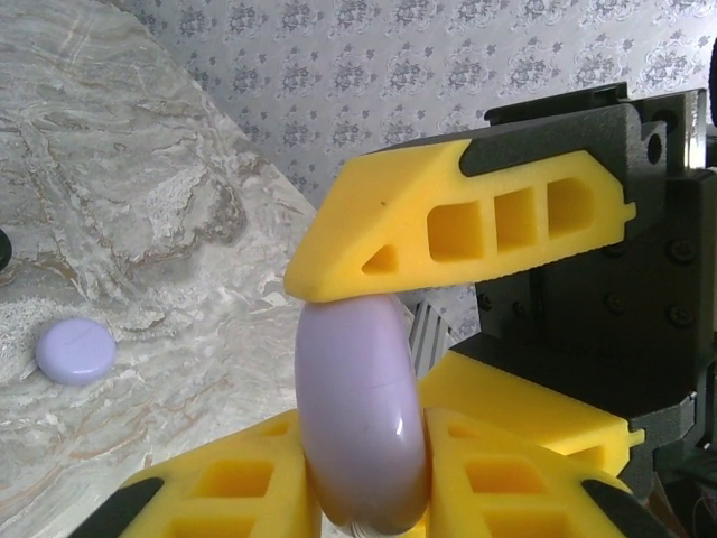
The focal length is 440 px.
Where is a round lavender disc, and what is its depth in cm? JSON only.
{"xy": [75, 349], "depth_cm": 30.5}
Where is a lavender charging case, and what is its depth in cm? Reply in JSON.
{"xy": [362, 416], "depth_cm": 6.6}
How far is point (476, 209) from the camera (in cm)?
7.9
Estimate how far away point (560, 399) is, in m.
0.110
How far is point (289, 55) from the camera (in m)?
0.677
